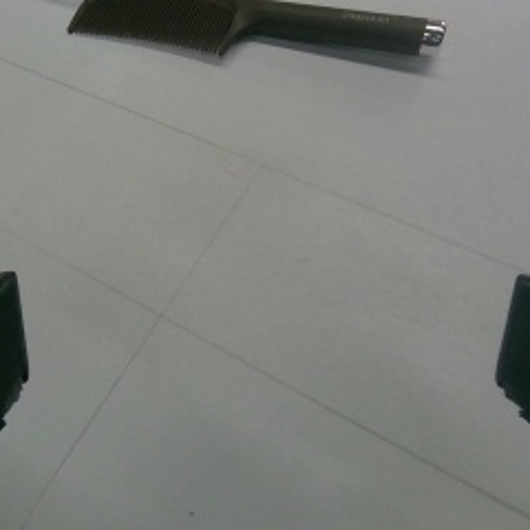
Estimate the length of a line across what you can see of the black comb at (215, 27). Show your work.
True size ≈ 21.9 cm
Opposite edges: (69, 27), (444, 27)
Size in the image = 444 − 69 = 375 px
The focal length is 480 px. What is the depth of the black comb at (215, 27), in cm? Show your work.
Depth = focal length × true size / size in the image = 480 × 21.9 / 375 = 28.0 cm
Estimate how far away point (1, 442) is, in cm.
18.8
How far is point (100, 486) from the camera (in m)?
0.178
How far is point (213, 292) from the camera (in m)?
0.211
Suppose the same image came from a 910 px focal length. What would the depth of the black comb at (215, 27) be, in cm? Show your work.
Depth = focal length × true size / size in the image = 910 × 21.9 / 375 = 53.1 cm
